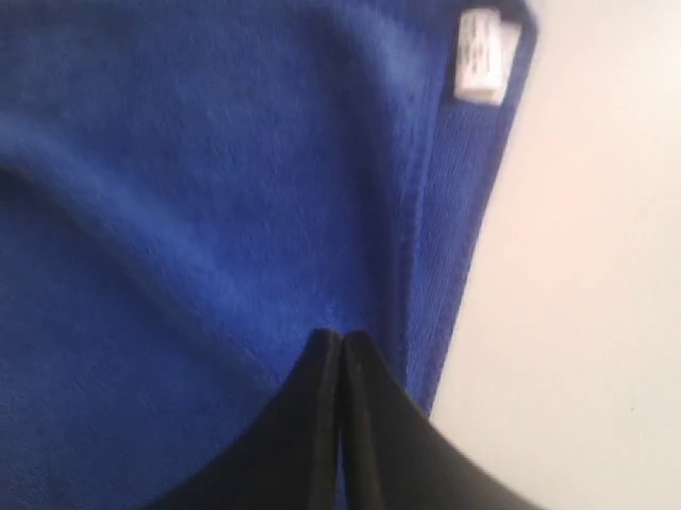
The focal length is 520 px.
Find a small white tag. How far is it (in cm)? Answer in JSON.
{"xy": [487, 39], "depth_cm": 18.2}
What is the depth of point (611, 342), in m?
0.18
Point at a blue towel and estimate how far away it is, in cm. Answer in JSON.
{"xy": [237, 175], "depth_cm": 17.7}
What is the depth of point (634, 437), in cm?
17.6
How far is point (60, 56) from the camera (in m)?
0.18
